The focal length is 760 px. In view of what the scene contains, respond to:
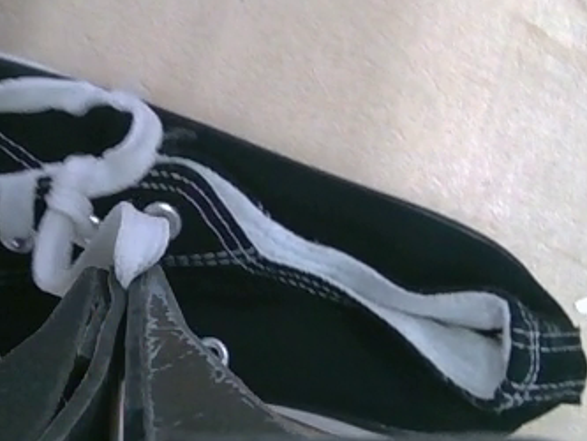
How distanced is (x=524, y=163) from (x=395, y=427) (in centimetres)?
9.9

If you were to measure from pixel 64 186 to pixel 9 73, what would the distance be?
1.93 inches

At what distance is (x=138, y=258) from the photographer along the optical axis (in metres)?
0.145

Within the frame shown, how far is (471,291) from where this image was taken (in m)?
0.181

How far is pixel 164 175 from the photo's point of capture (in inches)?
6.90

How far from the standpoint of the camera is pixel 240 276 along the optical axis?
0.187 meters

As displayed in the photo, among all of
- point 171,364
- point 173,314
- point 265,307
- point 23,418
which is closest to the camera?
point 23,418

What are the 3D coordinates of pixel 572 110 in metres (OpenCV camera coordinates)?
(0.085, -0.035, 0.252)

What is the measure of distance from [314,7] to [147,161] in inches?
3.92

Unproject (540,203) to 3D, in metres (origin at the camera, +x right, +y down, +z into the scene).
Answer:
(0.073, -0.006, 0.244)

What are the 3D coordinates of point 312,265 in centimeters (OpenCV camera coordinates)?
(0.4, 1.1, 19.2)

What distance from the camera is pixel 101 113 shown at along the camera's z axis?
0.610 feet

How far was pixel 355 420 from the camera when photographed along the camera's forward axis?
7.44 inches

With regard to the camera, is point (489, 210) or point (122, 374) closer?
point (122, 374)

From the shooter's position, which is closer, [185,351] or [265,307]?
[185,351]

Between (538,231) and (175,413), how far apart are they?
0.606 ft

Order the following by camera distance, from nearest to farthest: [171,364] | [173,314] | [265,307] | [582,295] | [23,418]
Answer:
1. [23,418]
2. [171,364]
3. [173,314]
4. [265,307]
5. [582,295]

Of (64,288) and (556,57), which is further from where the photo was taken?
(556,57)

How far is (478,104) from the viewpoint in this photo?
0.809 feet

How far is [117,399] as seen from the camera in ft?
0.304

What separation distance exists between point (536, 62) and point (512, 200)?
47 mm

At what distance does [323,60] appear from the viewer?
0.789 ft

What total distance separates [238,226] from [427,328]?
0.049 metres
